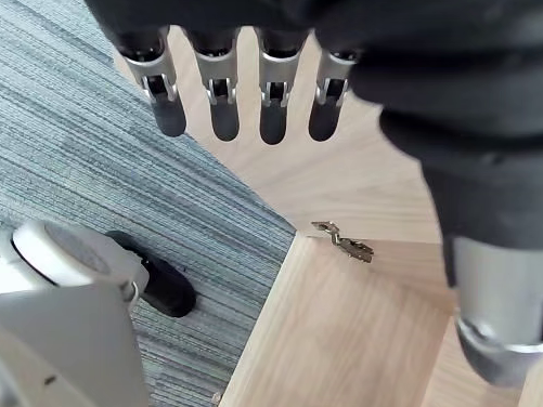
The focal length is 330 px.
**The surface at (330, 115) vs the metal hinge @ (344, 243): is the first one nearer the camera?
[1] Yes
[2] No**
[1]

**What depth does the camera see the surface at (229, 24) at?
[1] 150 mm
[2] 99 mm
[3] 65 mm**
[3]

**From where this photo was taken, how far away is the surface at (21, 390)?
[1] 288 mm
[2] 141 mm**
[2]

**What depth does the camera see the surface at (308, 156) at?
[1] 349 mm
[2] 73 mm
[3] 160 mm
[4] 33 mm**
[1]

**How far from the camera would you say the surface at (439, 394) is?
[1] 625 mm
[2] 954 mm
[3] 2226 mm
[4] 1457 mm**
[1]

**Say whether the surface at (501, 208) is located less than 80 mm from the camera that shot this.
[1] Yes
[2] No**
[1]

